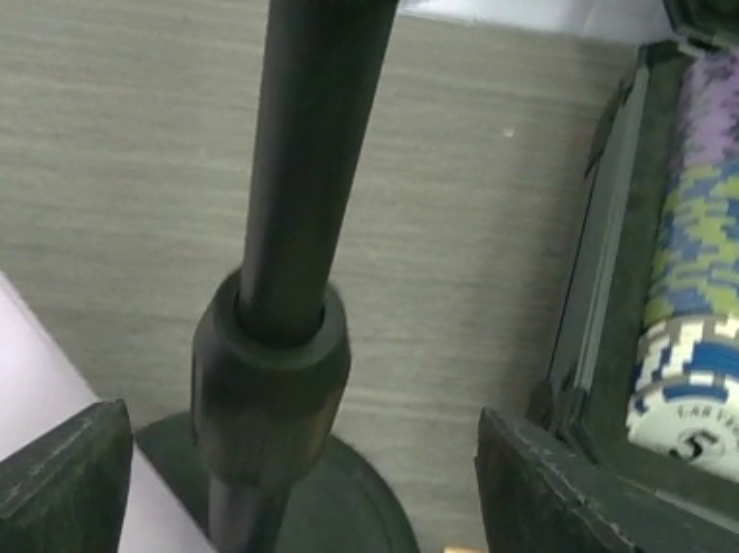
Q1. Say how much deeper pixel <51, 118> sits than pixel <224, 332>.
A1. Approx. 8.3 inches

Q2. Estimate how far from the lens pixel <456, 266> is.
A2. Approx. 12.7 inches

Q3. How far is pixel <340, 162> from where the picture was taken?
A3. Approx. 3.6 inches

